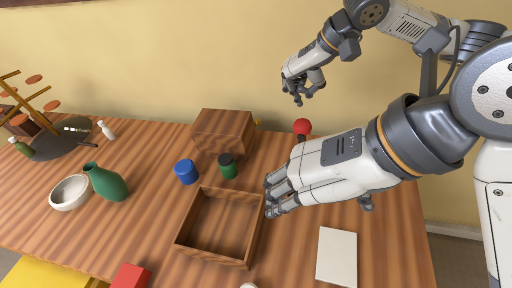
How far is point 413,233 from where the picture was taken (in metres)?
0.655

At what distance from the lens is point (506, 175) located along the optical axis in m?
0.138

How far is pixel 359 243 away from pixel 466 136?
0.603 meters

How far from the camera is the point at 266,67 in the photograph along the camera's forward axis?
0.920m

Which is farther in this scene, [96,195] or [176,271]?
[96,195]

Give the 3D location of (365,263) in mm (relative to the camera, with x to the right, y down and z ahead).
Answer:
(286, 312, 623)

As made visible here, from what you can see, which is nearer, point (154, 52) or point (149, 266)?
point (149, 266)

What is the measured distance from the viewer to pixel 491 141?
14.0cm

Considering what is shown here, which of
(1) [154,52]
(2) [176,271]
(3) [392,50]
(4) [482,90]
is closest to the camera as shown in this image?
(4) [482,90]

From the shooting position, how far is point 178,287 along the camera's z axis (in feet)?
2.128

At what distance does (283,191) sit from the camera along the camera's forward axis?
10.42 inches

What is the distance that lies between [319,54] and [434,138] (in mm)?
327

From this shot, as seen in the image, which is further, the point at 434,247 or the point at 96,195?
the point at 434,247

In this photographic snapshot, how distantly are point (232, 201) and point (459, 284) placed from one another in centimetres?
136.4

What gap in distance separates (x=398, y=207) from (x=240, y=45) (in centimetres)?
74.9

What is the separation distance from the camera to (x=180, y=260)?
69.5 centimetres

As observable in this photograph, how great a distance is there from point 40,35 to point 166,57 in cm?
63.3

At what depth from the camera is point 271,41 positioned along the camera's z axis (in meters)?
0.837

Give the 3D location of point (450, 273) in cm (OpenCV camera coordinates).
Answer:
(106.0, 70.5, 130.1)

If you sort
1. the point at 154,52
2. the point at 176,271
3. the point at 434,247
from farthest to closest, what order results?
the point at 434,247
the point at 154,52
the point at 176,271

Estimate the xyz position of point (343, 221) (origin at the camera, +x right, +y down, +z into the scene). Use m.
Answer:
(0.258, 0.228, 0.703)

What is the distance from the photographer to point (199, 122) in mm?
876

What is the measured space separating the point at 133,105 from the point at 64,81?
39.8 centimetres
